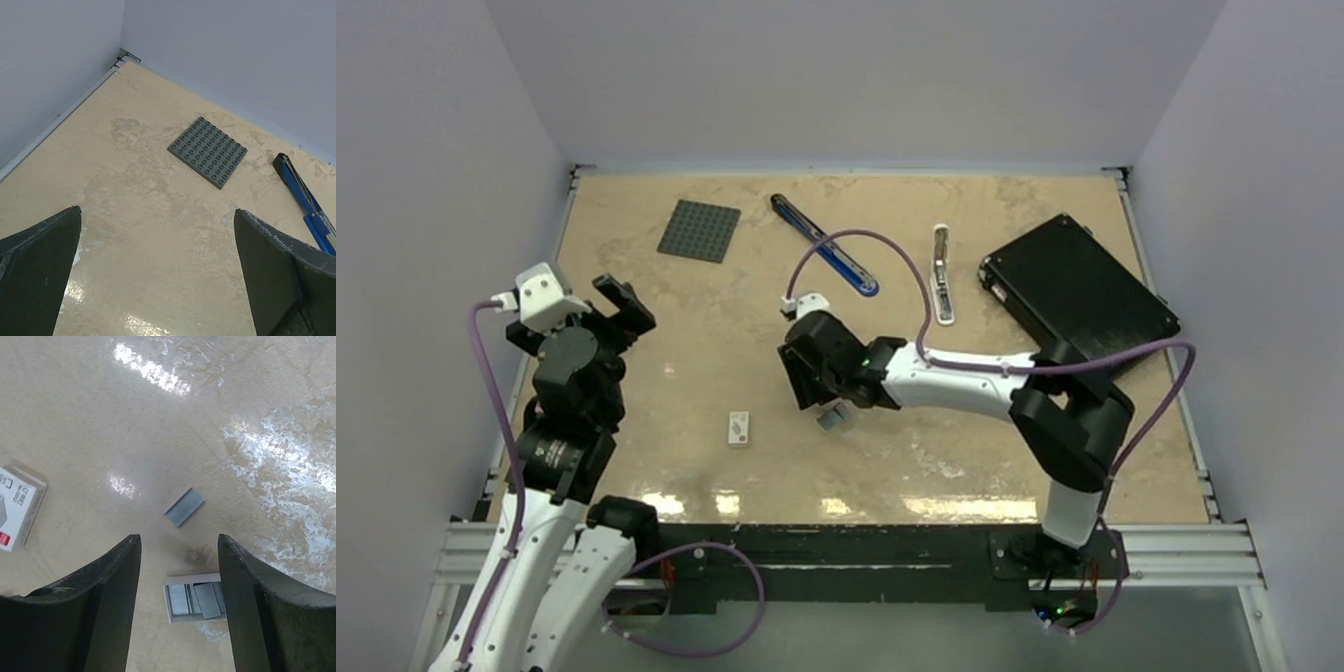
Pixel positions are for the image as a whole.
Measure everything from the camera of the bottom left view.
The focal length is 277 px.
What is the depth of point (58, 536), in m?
0.21
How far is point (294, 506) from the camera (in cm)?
17.9
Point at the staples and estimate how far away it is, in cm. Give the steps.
Pixel: (184, 507)
Edge pixels: (171, 521), (198, 493)
Apparent span = √((198 − 171)² + (521 − 493)²) = 39 px
Real span ≈ 2.7 cm
Depth = focal length × real span ÷ apparent span = 277 × 2.7 ÷ 39 = 19.2 cm
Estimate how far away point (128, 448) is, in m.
0.19
